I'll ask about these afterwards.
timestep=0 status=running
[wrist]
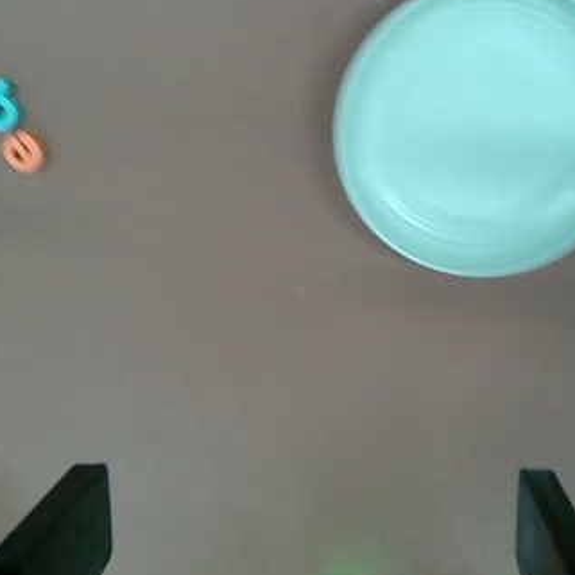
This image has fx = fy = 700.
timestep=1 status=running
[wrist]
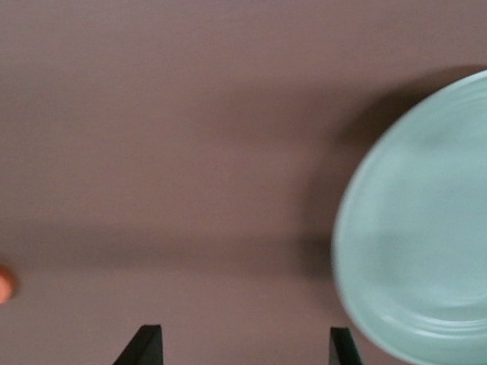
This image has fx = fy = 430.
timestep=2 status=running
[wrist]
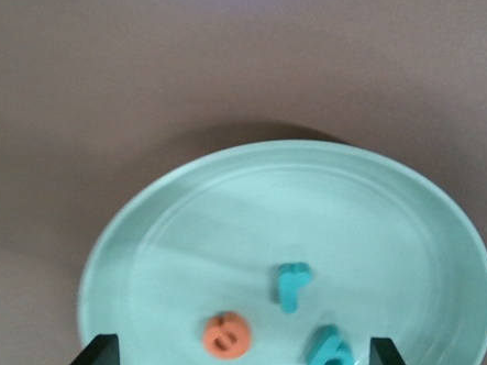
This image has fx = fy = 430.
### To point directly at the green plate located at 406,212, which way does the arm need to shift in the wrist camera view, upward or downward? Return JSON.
{"estimate": "up"}

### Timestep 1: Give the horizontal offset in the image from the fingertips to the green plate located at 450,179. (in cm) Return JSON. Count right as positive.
{"right_cm": 11.5}

